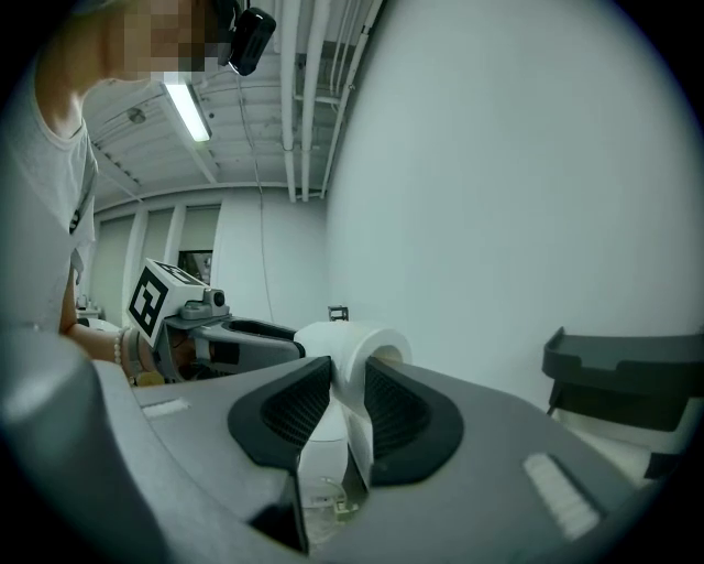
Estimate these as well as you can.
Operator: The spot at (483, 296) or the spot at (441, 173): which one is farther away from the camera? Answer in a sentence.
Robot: When the spot at (483, 296) and the spot at (441, 173) are compared by camera distance, the farther is the spot at (441, 173).
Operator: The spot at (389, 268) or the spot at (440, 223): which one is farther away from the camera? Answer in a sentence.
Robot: When the spot at (389, 268) and the spot at (440, 223) are compared by camera distance, the farther is the spot at (389, 268).
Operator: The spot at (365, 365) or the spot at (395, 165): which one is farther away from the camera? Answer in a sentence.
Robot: When the spot at (365, 365) and the spot at (395, 165) are compared by camera distance, the farther is the spot at (395, 165).
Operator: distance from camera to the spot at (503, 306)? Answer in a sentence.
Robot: The camera sees the spot at (503, 306) at a depth of 15.7 cm.
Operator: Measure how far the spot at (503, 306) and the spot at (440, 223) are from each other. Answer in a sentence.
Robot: Between the spot at (503, 306) and the spot at (440, 223), the distance is 17.6 cm.
